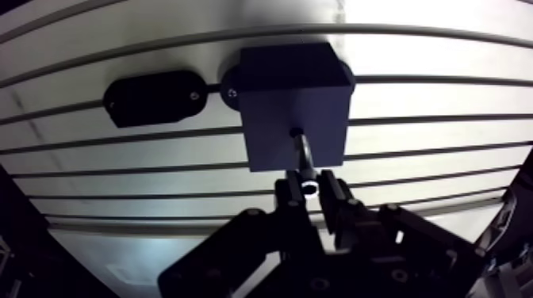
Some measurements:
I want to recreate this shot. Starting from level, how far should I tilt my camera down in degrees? Approximately 47 deg
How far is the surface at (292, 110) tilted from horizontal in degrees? Approximately 1 deg
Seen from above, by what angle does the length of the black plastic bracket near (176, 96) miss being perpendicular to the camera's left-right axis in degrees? Approximately 89 deg
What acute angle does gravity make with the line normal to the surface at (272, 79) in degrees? Approximately 89 deg
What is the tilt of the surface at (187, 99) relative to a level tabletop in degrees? Approximately 15 deg
